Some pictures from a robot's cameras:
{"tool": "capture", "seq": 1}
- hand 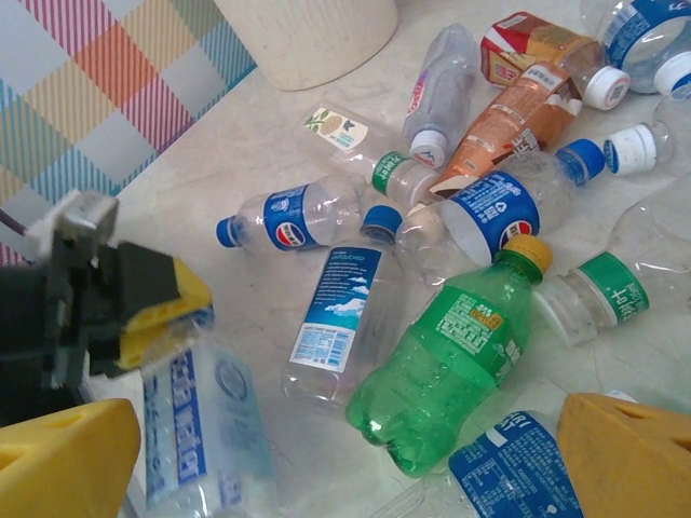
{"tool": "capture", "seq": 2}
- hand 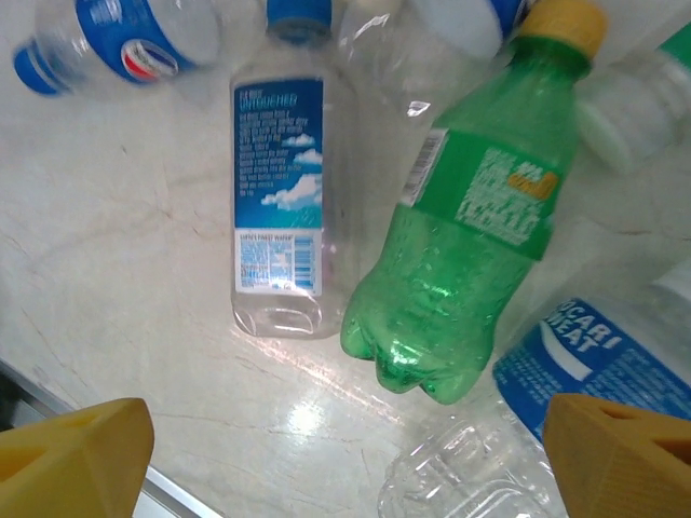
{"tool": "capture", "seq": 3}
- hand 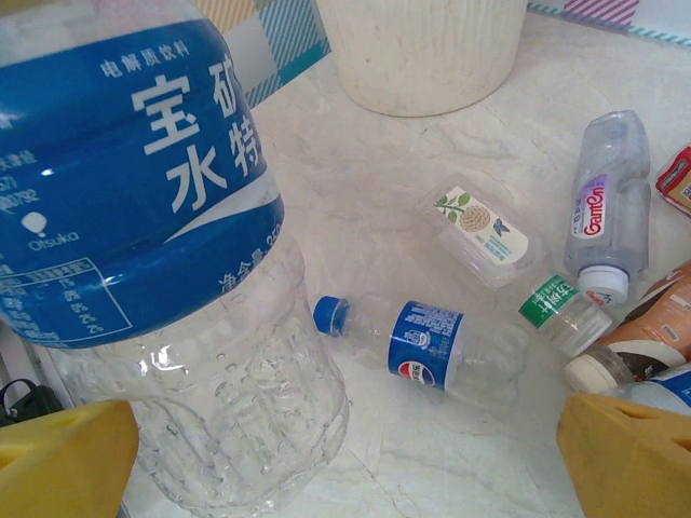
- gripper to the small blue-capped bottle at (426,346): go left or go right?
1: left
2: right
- 2
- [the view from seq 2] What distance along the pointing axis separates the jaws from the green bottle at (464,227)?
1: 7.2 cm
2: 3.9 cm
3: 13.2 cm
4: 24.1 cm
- 1
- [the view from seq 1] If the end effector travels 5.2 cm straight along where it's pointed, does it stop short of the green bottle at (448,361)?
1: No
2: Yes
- 2
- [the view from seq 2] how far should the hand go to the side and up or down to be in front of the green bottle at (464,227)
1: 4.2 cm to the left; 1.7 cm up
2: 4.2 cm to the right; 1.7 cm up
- 2
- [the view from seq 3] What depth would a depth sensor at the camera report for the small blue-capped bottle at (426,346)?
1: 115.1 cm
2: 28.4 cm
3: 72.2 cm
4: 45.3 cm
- 2
